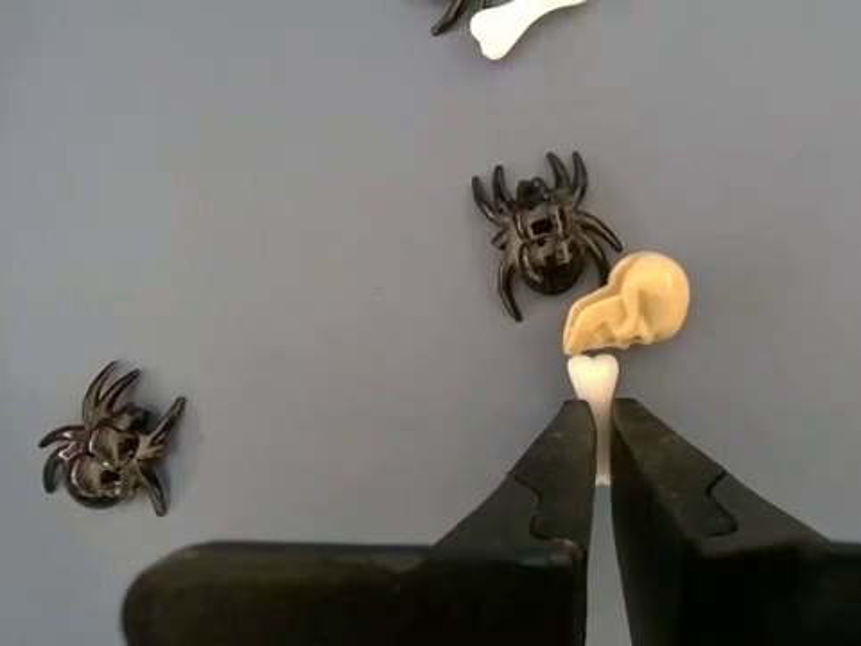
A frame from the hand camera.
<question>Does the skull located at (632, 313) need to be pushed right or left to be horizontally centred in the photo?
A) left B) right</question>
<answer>A</answer>
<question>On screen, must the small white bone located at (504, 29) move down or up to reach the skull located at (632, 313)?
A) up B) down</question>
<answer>B</answer>
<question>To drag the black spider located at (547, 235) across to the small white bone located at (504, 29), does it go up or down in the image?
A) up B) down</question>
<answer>A</answer>
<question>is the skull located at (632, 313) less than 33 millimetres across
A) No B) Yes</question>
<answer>B</answer>
